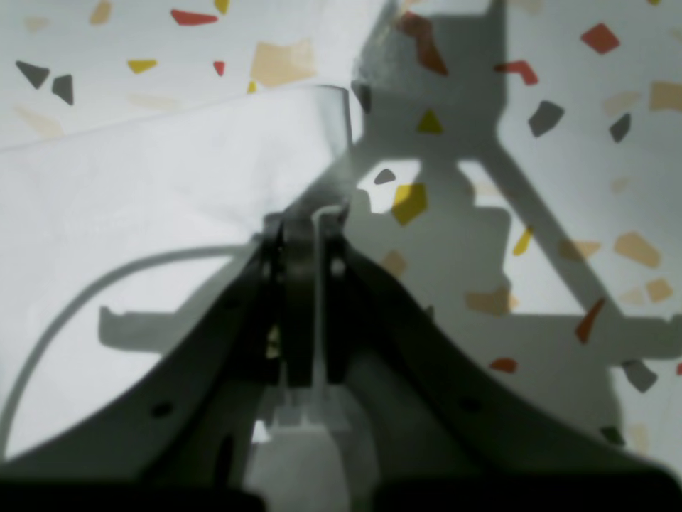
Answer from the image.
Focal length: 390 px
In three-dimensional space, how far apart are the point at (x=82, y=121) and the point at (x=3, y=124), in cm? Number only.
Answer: 2.8
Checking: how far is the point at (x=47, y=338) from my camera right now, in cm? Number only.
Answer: 13.6
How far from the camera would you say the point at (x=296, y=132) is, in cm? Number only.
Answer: 12.9
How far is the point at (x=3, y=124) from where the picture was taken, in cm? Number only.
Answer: 12.4
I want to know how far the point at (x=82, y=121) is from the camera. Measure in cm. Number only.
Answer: 12.6
